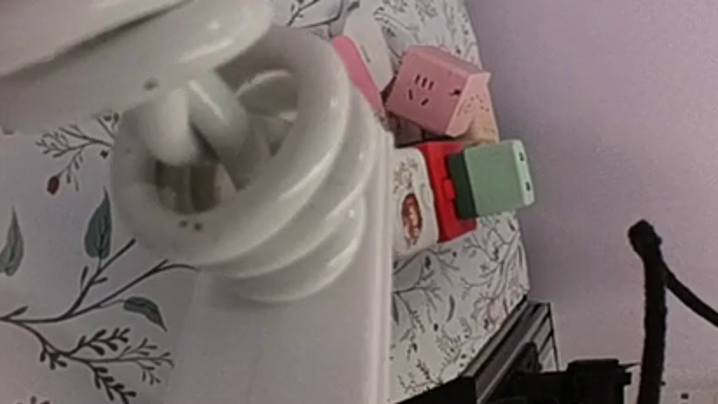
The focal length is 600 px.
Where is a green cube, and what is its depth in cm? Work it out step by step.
Pixel: (490, 174)
Opposite edges: (484, 146), (498, 212)
Span in pixels = sqrt((498 - 484)^2 + (212 - 146)^2) = 67 px
Physical span ≈ 4.2 cm
Distance = focal length * physical span / span in pixels = 600 * 4.2 / 67 = 37.6 cm
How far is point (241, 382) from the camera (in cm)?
9.1
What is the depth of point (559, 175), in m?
0.755
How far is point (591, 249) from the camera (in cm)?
73.9
